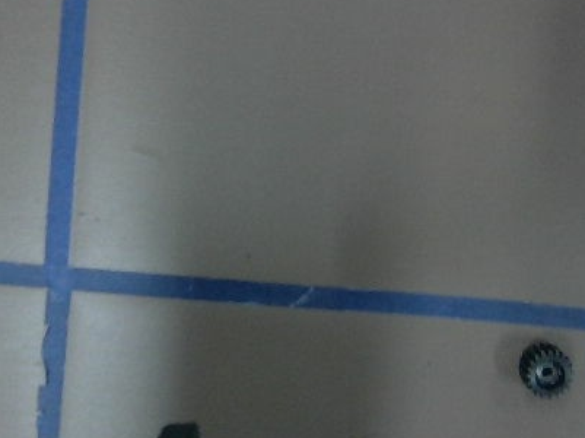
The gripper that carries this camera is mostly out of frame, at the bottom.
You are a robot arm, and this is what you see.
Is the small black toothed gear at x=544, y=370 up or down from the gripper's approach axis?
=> down
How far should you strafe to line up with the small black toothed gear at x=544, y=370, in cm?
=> 7.4 cm to the right
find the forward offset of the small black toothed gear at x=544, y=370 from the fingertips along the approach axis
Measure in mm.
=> approx. 139 mm
